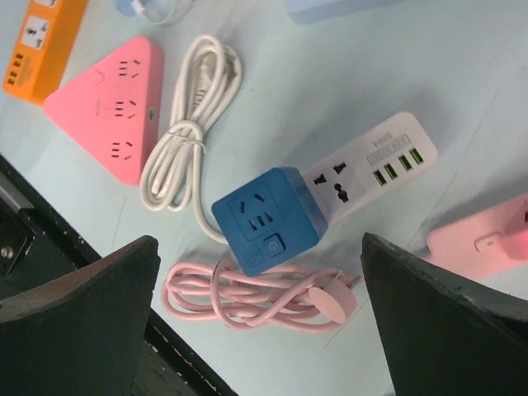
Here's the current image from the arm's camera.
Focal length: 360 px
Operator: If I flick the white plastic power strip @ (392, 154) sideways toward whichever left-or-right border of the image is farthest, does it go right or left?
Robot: Left.
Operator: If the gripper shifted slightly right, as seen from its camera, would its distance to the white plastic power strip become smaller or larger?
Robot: Smaller.
